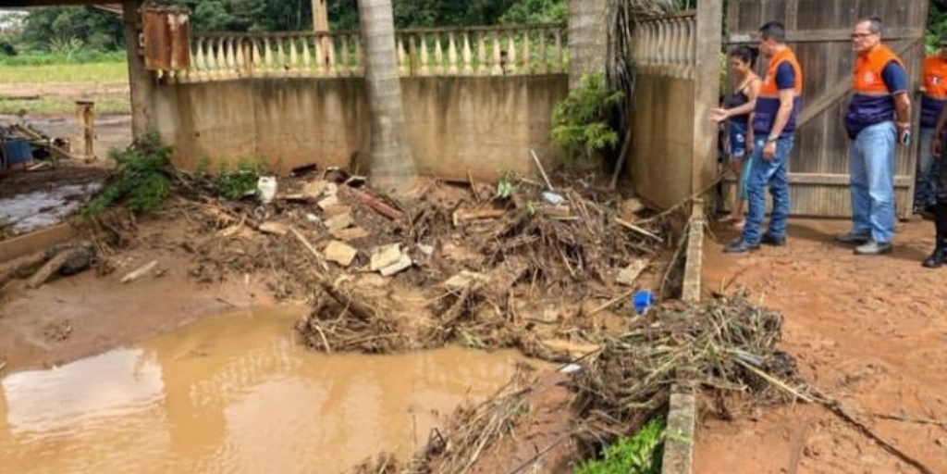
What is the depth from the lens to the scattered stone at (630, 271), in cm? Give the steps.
Edges: (643, 258), (621, 284)
Actual span across the line of sight ≈ 34.1 cm
Span in the image = √((643 − 621)² + (284 − 258)²) = 34 px
Focal length ≈ 860 px
Distance from the camera = focal length × actual span / span in the image = 860 × 34.1 / 34 = 862.5 cm
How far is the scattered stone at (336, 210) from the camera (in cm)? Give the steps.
Edges: (322, 213), (351, 208)
Actual span across the line of sight ≈ 35.0 cm
Span in the image = √((351 − 322)² + (213 − 208)²) = 29 px
Distance from the camera = focal length × actual span / span in the image = 860 × 35.0 / 29 = 1037.9 cm
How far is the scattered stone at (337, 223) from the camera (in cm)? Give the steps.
Edges: (325, 226), (352, 218)
Actual span across the line of sight ≈ 33.7 cm
Span in the image = √((352 − 325)² + (226 − 218)²) = 28 px
Distance from the camera = focal length × actual span / span in the image = 860 × 33.7 / 28 = 1035.1 cm
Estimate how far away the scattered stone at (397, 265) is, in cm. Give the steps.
Edges: (382, 276), (410, 257)
Actual span across the line of sight ≈ 36.9 cm
Span in the image = √((410 − 382)² + (276 − 257)²) = 34 px
Distance from the camera = focal length × actual span / span in the image = 860 × 36.9 / 34 = 933.4 cm
